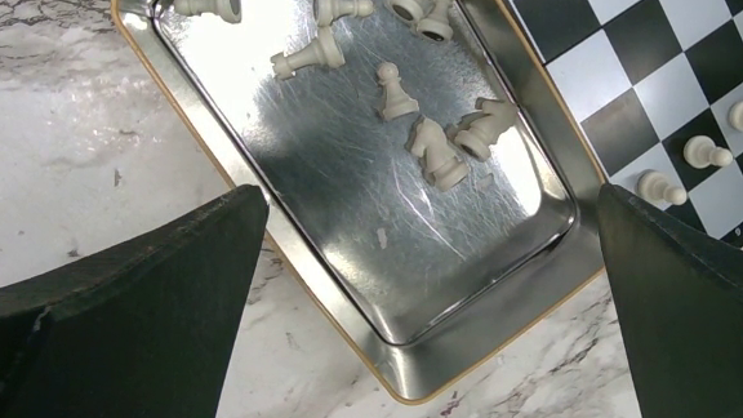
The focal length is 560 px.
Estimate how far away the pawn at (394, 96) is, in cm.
24.0
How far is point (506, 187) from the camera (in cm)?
26.7
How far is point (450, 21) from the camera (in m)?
0.250
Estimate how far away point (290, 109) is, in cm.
23.9
